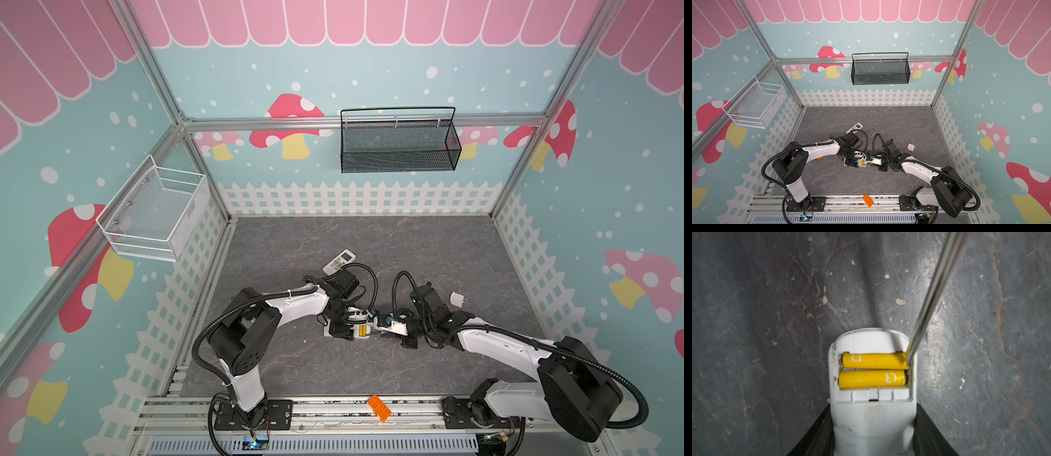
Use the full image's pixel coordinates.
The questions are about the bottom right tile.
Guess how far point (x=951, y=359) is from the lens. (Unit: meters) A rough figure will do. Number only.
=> 0.09
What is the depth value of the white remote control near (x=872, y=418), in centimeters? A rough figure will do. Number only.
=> 8
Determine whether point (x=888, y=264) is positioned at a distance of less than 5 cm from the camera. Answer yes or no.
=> no
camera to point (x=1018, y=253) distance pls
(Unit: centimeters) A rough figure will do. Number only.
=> 9
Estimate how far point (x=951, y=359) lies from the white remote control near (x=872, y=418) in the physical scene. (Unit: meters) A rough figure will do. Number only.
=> 0.07
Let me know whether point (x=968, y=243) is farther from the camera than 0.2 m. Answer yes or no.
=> no
